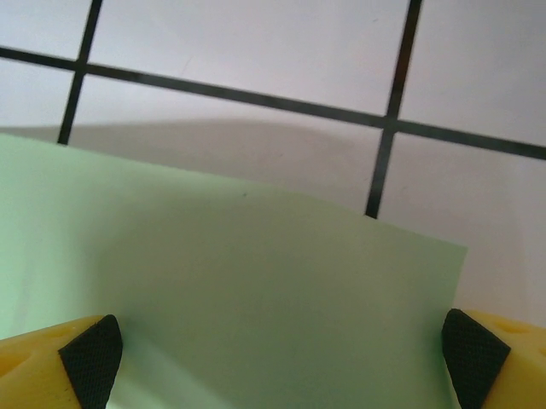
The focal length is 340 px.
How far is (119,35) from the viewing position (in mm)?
108

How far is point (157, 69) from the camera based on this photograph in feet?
0.35

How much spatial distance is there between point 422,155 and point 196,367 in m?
0.09

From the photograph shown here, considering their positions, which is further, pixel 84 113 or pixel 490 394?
pixel 84 113

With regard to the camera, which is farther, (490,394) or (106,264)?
(106,264)

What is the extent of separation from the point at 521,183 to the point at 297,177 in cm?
6.3

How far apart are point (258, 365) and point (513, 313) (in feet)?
0.24

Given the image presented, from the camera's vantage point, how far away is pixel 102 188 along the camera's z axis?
111 mm

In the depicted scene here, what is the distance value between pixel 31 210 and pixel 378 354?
0.12 m

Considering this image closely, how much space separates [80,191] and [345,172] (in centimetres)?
8.6

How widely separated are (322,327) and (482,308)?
4.5 centimetres

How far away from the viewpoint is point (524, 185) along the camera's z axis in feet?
0.31

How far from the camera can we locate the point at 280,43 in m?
0.10

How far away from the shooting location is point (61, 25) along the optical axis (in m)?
0.11

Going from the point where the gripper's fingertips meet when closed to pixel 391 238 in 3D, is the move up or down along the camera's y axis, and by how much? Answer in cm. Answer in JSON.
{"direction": "up", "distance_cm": 2.6}

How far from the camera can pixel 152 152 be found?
0.10 metres

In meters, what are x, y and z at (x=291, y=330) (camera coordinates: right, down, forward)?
(0.006, 0.037, 0.102)

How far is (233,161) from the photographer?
0.10m

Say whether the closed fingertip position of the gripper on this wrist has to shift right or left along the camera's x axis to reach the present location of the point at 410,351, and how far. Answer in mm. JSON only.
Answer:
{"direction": "right", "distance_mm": 38}

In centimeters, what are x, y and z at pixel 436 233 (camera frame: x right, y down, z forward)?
(4.6, 0.7, 9.5)

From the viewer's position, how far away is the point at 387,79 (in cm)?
9.9

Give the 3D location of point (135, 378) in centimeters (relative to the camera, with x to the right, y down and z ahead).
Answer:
(-4.4, 5.5, 10.7)

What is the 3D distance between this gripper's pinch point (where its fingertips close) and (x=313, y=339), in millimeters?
14

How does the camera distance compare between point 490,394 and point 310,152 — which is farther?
point 310,152

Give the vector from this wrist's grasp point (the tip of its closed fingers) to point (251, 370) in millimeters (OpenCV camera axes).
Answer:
(-9, 16, 10)
